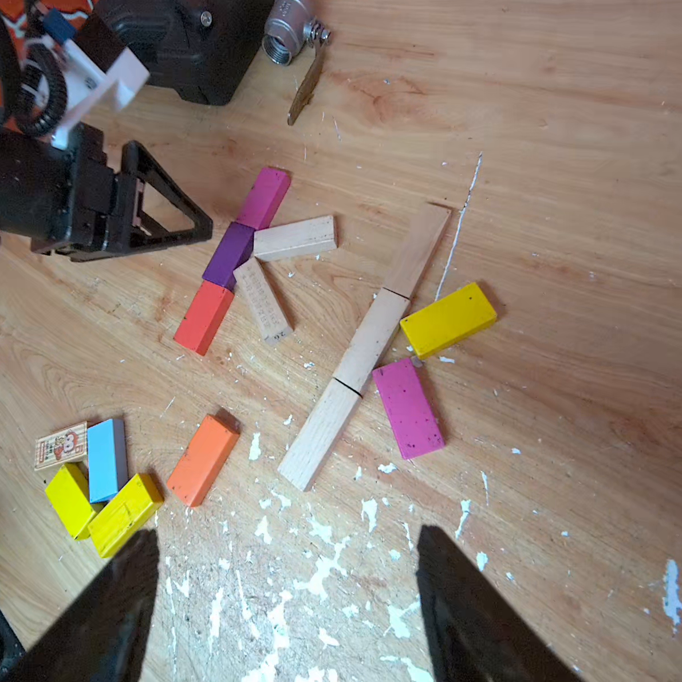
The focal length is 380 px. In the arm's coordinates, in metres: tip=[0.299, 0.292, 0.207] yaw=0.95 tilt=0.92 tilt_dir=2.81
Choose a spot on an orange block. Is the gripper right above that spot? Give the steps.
Orange block: at (203, 459)
Where the gripper would land: (388, 522)
Gap right in the picture ~ -0.138 m
Gap up in the picture ~ 0.039 m
Picture right, in the arm's axes = (cos(yaw), sin(yaw)) = (cos(0.95), sin(0.95)) = (0.582, 0.813)
Picture up, in the arm's axes = (-sin(yaw), cos(yaw)) = (-0.813, 0.582)
Move = gap right * picture right + gap up * picture up = -0.138 * (0.582, 0.813) + 0.039 * (-0.813, 0.582) = (-0.112, -0.089) m
Target = tip + move = (0.299, 0.292) + (-0.112, -0.089) = (0.187, 0.203) m
Length of the move = sqrt((-0.112)**2 + (-0.089)**2) = 0.143 m
Lined up (within 0.02 m)? 0.143 >= 0.02, so no
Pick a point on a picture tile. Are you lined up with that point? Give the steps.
Picture tile: at (61, 445)
Where the gripper would land: (388, 522)
Gap right in the picture ~ -0.290 m
Gap up in the picture ~ 0.053 m
Picture right, in the arm's axes = (cos(yaw), sin(yaw)) = (cos(0.95), sin(0.95)) = (0.582, 0.813)
Picture up, in the arm's axes = (-sin(yaw), cos(yaw)) = (-0.813, 0.582)
Move = gap right * picture right + gap up * picture up = -0.290 * (0.582, 0.813) + 0.053 * (-0.813, 0.582) = (-0.212, -0.205) m
Target = tip + move = (0.299, 0.292) + (-0.212, -0.205) = (0.087, 0.087) m
Length of the move = sqrt((-0.212)**2 + (-0.205)**2) = 0.295 m
Lined up (within 0.02 m)? 0.295 >= 0.02, so no
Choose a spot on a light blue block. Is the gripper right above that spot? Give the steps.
Light blue block: at (106, 459)
Where the gripper would land: (388, 522)
Gap right in the picture ~ -0.235 m
Gap up in the picture ~ 0.041 m
Picture right, in the arm's axes = (cos(yaw), sin(yaw)) = (cos(0.95), sin(0.95)) = (0.582, 0.813)
Picture up, in the arm's axes = (-sin(yaw), cos(yaw)) = (-0.813, 0.582)
Move = gap right * picture right + gap up * picture up = -0.235 * (0.582, 0.813) + 0.041 * (-0.813, 0.582) = (-0.170, -0.167) m
Target = tip + move = (0.299, 0.292) + (-0.170, -0.167) = (0.129, 0.125) m
Length of the move = sqrt((-0.170)**2 + (-0.167)**2) = 0.238 m
Lined up (within 0.02 m)? 0.238 >= 0.02, so no
